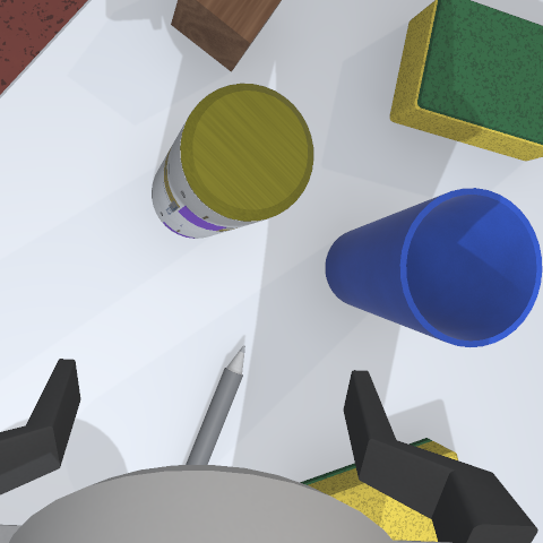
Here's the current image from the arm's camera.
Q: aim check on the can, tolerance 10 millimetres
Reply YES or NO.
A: NO.
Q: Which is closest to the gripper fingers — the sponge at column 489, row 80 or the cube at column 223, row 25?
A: cube
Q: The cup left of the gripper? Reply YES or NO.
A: NO.
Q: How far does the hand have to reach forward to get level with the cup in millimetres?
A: 163
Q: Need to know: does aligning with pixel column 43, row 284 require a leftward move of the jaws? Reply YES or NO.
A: YES.
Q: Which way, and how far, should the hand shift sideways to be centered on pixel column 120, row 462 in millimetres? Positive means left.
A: +58
